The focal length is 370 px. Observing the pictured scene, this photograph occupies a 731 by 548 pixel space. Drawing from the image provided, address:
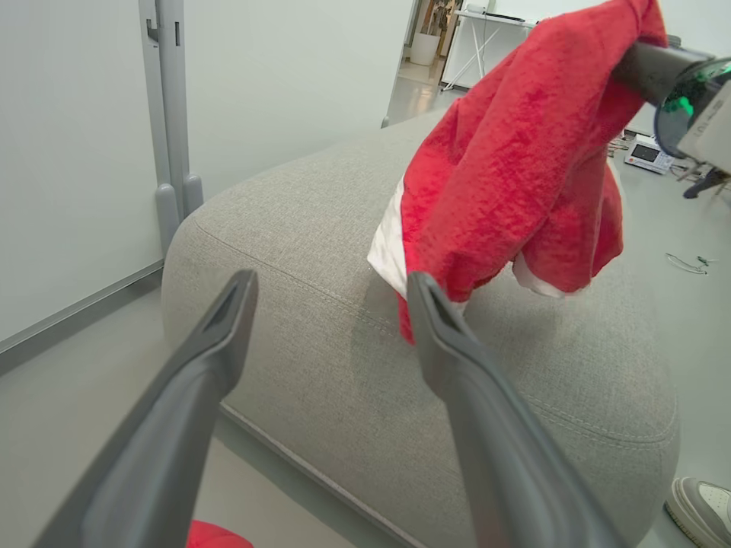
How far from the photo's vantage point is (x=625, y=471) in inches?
11.36

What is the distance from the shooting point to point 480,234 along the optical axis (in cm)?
22.4

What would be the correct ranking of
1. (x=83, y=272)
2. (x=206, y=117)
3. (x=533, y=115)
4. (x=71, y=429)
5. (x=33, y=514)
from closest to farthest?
(x=533, y=115)
(x=33, y=514)
(x=71, y=429)
(x=83, y=272)
(x=206, y=117)

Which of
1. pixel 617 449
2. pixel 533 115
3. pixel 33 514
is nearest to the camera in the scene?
pixel 533 115

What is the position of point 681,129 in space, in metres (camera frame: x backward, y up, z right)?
(-0.207, 0.077, 0.168)

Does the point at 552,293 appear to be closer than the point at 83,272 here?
Yes

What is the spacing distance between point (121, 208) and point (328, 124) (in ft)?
2.240

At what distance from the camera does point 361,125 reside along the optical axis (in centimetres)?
129.7

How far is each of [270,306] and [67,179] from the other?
39.9cm

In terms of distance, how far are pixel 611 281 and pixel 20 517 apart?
28.54 inches

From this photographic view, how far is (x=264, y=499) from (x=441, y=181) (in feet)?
1.528

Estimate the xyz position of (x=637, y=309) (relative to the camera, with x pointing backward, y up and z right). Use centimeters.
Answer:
(-38.5, -3.4, 26.4)

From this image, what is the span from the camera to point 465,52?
3.386 meters

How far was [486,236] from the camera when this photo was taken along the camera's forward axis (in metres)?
0.224

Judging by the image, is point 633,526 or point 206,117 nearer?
point 633,526

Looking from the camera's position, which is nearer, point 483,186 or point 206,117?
point 483,186

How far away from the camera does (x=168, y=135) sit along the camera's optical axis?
0.611 m

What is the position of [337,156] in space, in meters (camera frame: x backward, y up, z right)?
(-0.578, 0.187, -0.043)

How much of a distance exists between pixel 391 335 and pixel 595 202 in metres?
0.178

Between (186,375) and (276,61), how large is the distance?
0.871 meters

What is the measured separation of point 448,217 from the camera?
0.768ft

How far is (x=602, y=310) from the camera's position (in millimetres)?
368

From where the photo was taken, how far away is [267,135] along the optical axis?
33.51 inches
